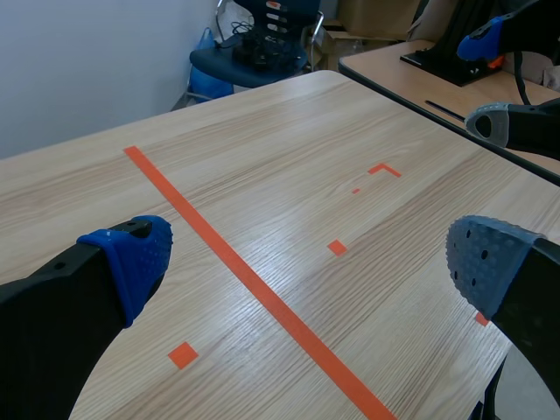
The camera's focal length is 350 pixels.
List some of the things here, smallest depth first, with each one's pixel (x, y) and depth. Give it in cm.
blue chair: [286, 21]; 164.8 cm
blue plastic bag: [200, 83]; 172.3 cm
cardboard box: [333, 43]; 216.8 cm

